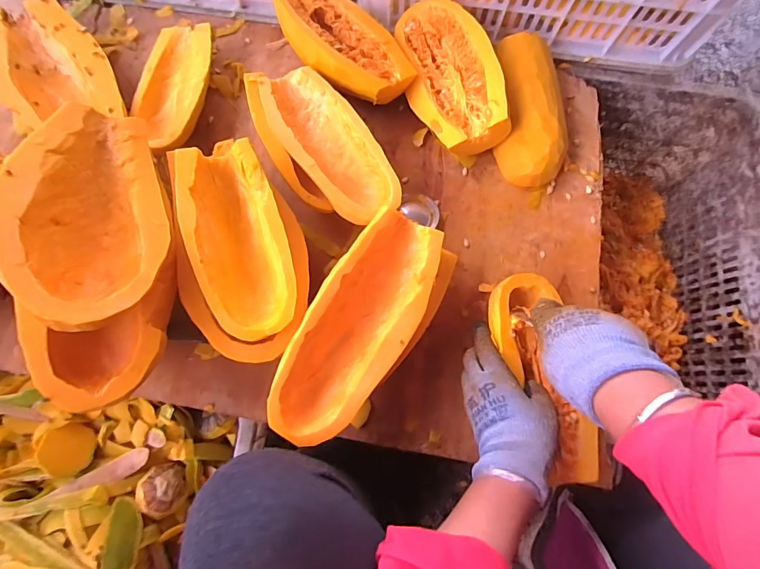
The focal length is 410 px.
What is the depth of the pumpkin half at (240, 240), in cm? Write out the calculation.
Edges: (197, 148), (261, 340)
Actual size ≈ 21.5 cm
Size in the image = √((261 - 197)² + (340 - 148)²) = 202 px
Depth = focal length × actual size / size in the image = 410 × 21.5 / 202 = 43.6 cm
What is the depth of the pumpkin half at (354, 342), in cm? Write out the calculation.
Edges: (424, 226), (293, 444)
Actual size ≈ 26.1 cm
Size in the image = √((424 - 293)² + (444 - 226)²) = 254 px
Depth = focal length × actual size / size in the image = 410 × 26.1 / 254 = 42.1 cm
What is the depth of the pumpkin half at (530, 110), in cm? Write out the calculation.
Edges: (530, 33), (530, 188)
Actual size ≈ 21.3 cm
Size in the image = 188 - 33 = 155 px
Depth = focal length × actual size / size in the image = 410 × 21.3 / 155 = 56.3 cm
